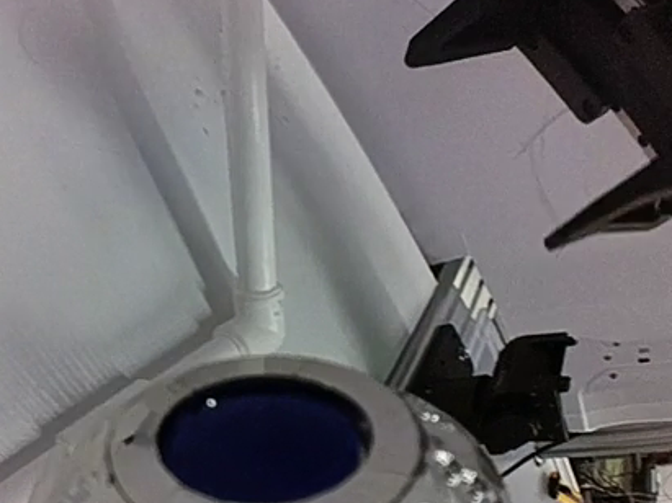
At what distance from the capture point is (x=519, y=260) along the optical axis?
592 mm

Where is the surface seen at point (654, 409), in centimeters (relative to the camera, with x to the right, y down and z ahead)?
(24.0, 11.2, 35.8)

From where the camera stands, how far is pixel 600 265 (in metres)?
0.552

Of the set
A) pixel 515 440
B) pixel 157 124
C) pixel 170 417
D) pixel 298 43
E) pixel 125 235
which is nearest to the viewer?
pixel 170 417

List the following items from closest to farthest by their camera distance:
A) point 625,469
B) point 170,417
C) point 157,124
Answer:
point 170,417
point 157,124
point 625,469

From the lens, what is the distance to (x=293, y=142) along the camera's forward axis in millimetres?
478

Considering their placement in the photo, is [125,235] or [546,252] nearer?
[125,235]

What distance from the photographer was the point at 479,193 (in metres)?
0.567

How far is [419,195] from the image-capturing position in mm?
594

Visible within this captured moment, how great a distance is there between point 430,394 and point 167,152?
0.313m

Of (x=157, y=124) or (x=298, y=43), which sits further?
(x=298, y=43)

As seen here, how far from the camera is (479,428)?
1.408ft

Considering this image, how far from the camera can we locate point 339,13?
0.511 meters

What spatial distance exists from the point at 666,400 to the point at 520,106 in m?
0.291

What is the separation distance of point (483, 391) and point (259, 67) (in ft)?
1.031

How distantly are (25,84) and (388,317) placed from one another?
369mm

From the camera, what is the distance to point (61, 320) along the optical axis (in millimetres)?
283

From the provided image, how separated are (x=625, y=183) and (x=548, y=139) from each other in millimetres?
345

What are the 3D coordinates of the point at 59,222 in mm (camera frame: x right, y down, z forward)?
(-160, -18, 296)

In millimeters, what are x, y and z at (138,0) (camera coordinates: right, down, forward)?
(-147, -195, 380)

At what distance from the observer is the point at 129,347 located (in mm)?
313

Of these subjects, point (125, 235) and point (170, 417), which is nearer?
point (170, 417)

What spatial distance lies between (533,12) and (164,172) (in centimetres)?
25.4
